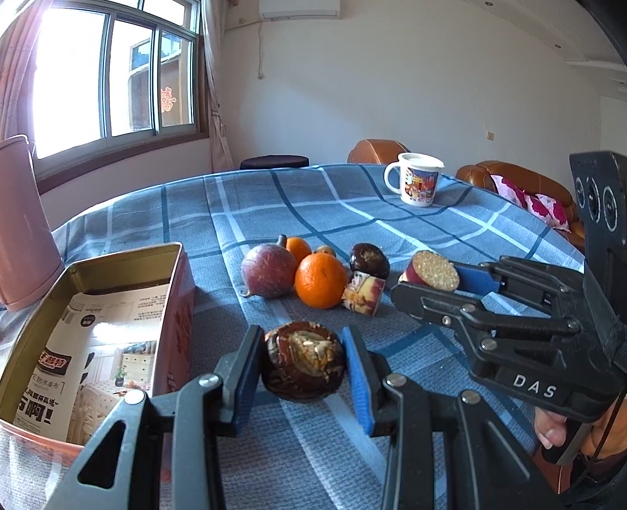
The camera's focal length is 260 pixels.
Q1. Next: depth of the spot at pixel column 509, row 158 minus depth of the spot at pixel column 245, row 446. Report lengths in cm.
A1. 212.1 cm

Q2. Depth to the spot at pixel column 151, row 253, please. Report lengths in cm.
A2. 21.5 cm

Q3. Compare the depth of the spot at pixel column 150, row 160 and the spot at pixel column 436, row 300; which is closer to the camera?
A3. the spot at pixel column 436, row 300

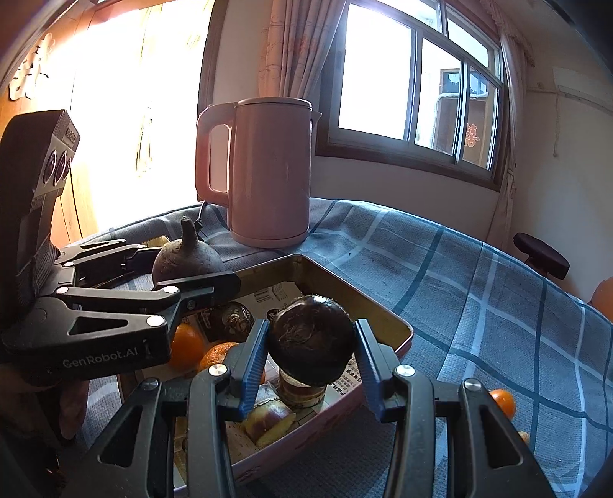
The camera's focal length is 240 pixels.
Q4. Next: depth of the spot at pixel column 142, row 158 minus depth of the spot at pixel column 426, row 180. Report lengths in cm.
A4. 37.4 cm

Q5. Depth to the spot at pixel column 328, row 315, please. Report lengths in cm.
A5. 10.6 cm

Q6. Compare the depth of the spot at pixel column 230, row 238 and the spot at pixel column 288, row 112; which is closer to the camera?
A6. the spot at pixel column 288, row 112

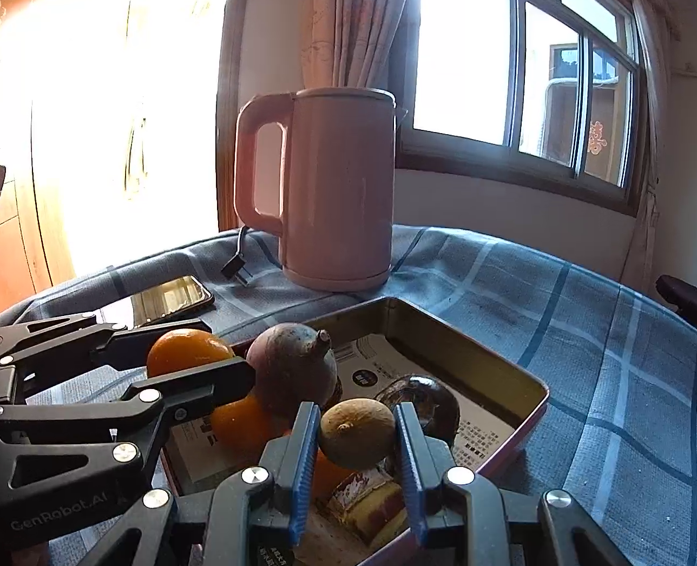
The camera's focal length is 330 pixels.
Q7. Next: depth of the spot at pixel column 247, row 70 minus depth of the spot at pixel column 285, row 276. Report lengths in cm.
A7. 44.3 cm

Q8. Depth to the spot at pixel column 111, row 219, please. Report lengths in cm.
A8. 189.7 cm

Q9. Compare the depth of the spot at pixel column 402, row 218 and the spot at pixel column 428, row 251; which is closer to the camera?
A9. the spot at pixel column 428, row 251

